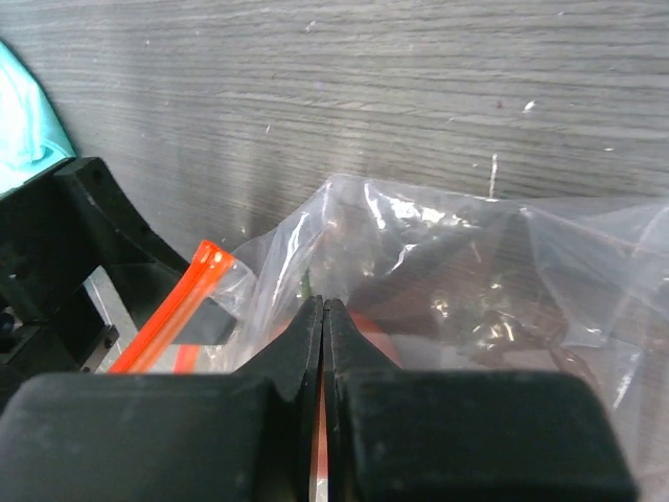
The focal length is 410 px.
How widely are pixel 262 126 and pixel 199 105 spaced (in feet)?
0.157

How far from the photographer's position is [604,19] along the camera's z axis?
11.4 cm

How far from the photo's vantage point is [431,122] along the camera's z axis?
5.86 inches

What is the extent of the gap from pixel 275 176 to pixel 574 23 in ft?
0.425

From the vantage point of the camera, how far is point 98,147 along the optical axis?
28.9cm

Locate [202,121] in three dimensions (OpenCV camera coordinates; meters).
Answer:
(-0.068, -0.072, 0.220)

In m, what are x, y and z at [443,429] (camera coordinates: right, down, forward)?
(0.009, 0.013, 0.032)

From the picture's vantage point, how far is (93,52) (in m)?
0.266

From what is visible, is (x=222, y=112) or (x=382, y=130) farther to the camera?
(x=222, y=112)

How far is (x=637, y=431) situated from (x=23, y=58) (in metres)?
0.449

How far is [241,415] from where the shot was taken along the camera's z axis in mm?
34

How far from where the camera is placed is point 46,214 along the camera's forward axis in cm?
17.0

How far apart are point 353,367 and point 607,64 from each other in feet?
0.368

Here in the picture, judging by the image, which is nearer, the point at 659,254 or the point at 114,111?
the point at 659,254

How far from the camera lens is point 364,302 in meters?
0.182

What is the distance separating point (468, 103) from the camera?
0.458 ft

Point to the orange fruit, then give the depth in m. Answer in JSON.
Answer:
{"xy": [366, 322], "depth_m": 0.184}

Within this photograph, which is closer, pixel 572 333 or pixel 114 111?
pixel 572 333
